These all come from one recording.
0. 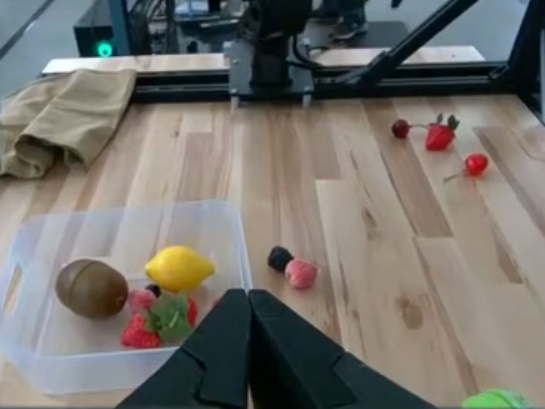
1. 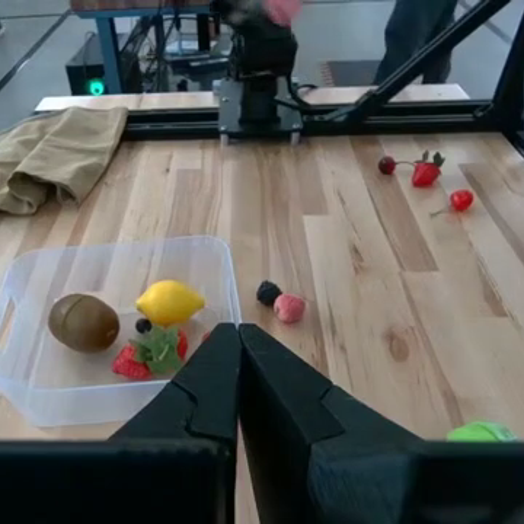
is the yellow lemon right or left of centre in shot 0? left
